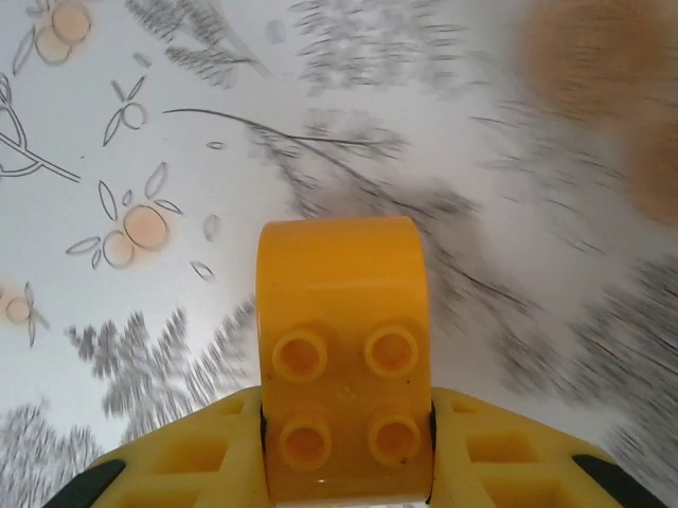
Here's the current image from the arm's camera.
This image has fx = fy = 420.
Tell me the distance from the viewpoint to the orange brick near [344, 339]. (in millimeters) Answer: 74
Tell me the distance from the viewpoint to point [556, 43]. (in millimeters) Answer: 109
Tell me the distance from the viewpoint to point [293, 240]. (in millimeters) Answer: 80
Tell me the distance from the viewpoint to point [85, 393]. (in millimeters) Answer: 116
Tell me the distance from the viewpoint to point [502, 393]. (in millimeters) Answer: 115
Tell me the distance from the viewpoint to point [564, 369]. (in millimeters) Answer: 115
